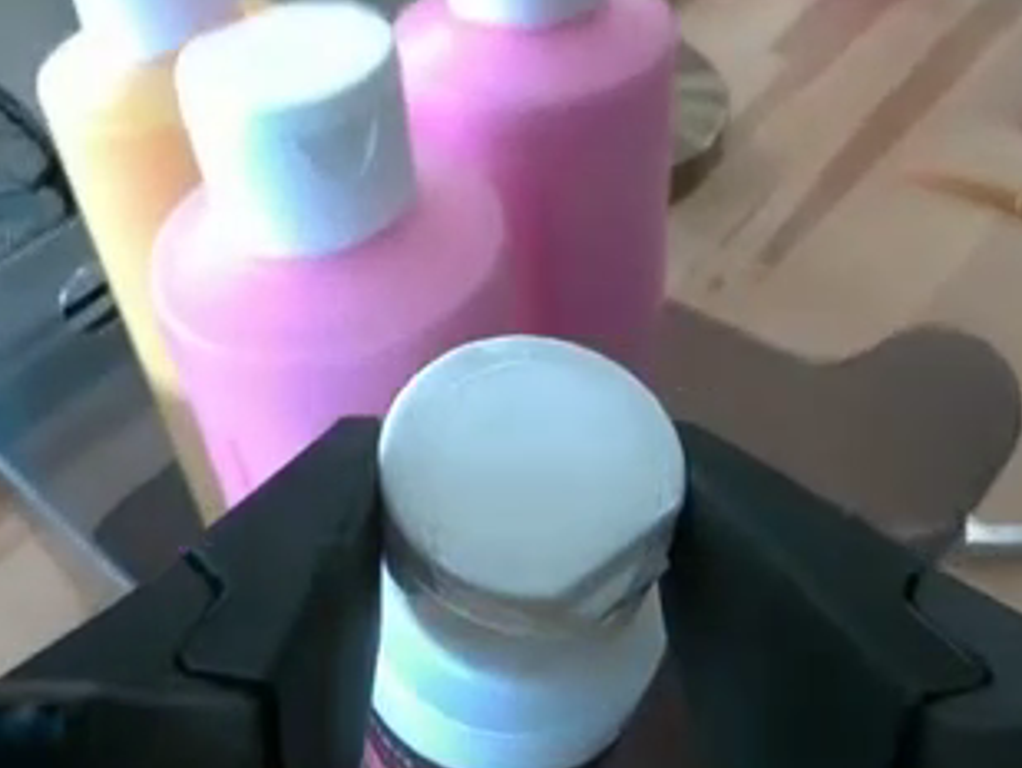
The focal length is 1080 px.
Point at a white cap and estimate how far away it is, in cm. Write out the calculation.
Position in the image: (289, 81)
Edge pixels: (275, 8), (319, 252)
Apparent span = √((319 - 275)² + (252 - 8)²) = 248 px
Actual span ≈ 3.1 cm
Depth = focal length · actual span / apparent span = 1080 · 3.1 / 248 = 13.5 cm
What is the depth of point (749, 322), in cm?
31.7
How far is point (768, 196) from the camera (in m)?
0.36
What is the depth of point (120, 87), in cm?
17.6
